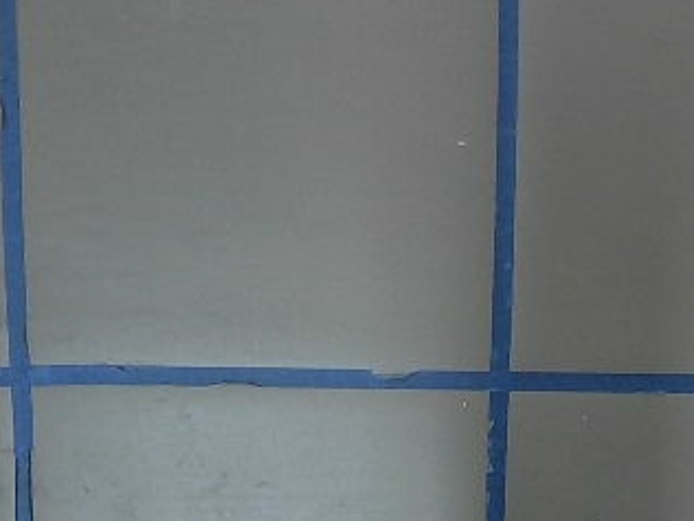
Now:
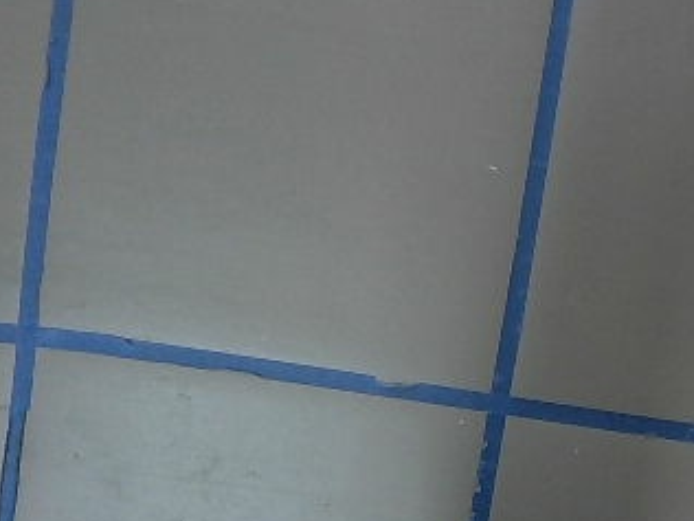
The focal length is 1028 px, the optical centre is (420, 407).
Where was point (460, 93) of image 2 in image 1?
[417, 72]
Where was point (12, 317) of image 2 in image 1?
[3, 360]
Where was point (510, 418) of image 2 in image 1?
[514, 394]
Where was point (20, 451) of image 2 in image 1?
[31, 491]
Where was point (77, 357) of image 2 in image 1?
[73, 390]
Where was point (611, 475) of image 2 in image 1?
[623, 438]
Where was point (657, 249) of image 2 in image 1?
[639, 202]
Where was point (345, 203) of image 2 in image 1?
[317, 200]
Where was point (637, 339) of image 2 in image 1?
[631, 297]
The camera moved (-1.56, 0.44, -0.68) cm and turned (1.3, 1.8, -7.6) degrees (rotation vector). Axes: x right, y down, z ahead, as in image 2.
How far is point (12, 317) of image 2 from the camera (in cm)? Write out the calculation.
In image 1: (3, 360)
Lens distortion: small
Corrected for the turn = (3, 360) rotated by (-1.3, -1.8, 7.6) degrees = (-26, 325)
Disparity in x = -26 − 12 = -38 px
Pixels from centre = -26 − 420 = -446 px
Depth = (focal length × move right − pixels from centre × move ahead) ÷ disparity = (1028 × (-1.56) − (-446) × (-0.68)) ÷ (-38) = (-1603.68 − 303.28) ÷ (-38) = -1906.96 ÷ (-38) = 50.2 cm
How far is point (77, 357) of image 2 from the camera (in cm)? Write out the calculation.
In image 1: (73, 390)
Lens distortion: small
Corrected for the turn = (73, 390) rotated by (-1.3, -1.8, 7.6) degrees = (41, 365)
Disparity in x = 41 − 77 = -36 px
Pixels from centre = 41 − 420 = -379 px
Depth = (focal length × move right − pixels from centre × move ahead) ÷ disparity = (1028 × (-1.56) − (-379) × (-0.68)) ÷ (-36) = (-1603.68 − 257.72) ÷ (-36) = -1861.4 ÷ (-36) = 51.7 cm
